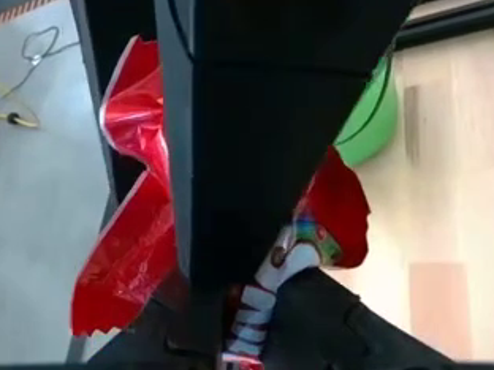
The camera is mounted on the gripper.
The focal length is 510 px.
Q: Can you tell how far pixel (11, 141) is from the camera (m)? Just the number.
A: 2.426
Q: Could you work out the distance between the red crinkled candy wrapper at (133, 222) and pixel (56, 19) (m)? Just the number.
A: 2.953
Q: Assess if the red crinkled candy wrapper at (133, 222) is at a larger distance from the camera than pixel (231, 195). Yes or no?
A: yes
Q: Which one's nearer, pixel (34, 167) or pixel (85, 21)?
A: pixel (85, 21)
Q: Give me the range from the camera to pixel (44, 293). Use m. Just the number.
A: 1.867
Q: Who's farther from the camera here, pixel (455, 10) or pixel (56, 19)?
A: pixel (56, 19)
